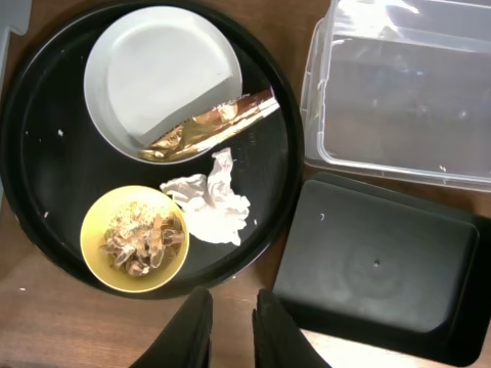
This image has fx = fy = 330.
Would a 20 centimeters advance of the gripper leave its fingertips short of the spot where they're even with the black tray at pixel x=61, y=170?
A) Yes B) No
A)
Holding the gripper in place, does the black tray at pixel x=61, y=170 have to shift left to align with it horizontally?
A) Yes B) No
B)
Would moving the gripper to the right take it toward the small yellow bowl at pixel x=132, y=193?
A) No B) Yes
A)
